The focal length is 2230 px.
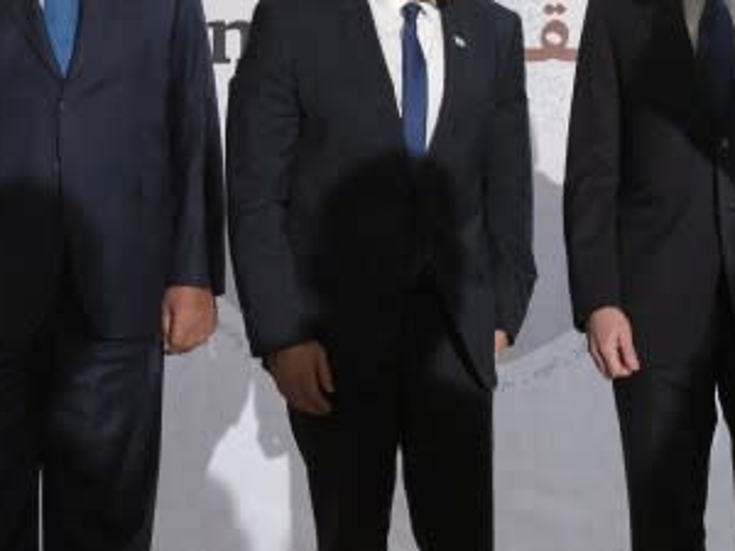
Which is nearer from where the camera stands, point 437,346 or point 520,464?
point 437,346

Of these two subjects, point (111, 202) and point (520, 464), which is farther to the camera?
point (520, 464)

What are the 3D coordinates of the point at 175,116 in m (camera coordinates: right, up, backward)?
(-0.34, 0.28, -3.97)

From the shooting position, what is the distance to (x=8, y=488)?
3867mm

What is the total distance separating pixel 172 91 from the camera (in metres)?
3.97

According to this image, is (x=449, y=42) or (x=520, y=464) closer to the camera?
(x=449, y=42)

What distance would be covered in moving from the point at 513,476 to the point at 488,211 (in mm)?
2442

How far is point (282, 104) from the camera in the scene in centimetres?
385

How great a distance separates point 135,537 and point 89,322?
386 millimetres

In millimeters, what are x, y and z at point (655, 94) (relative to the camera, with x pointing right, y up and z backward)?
(502, 316, -3878)

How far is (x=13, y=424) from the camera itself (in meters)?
3.85

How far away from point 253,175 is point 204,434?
252 centimetres

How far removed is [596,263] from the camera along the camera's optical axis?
12.6 feet

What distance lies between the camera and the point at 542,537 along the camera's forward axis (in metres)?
6.25

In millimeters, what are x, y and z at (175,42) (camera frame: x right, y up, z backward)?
(-341, 413, -3972)

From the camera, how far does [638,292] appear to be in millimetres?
3831

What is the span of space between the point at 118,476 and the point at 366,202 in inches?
25.2

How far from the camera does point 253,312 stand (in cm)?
379

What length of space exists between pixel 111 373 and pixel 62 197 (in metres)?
0.32

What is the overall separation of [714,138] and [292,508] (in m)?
2.71

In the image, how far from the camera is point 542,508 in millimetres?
6246
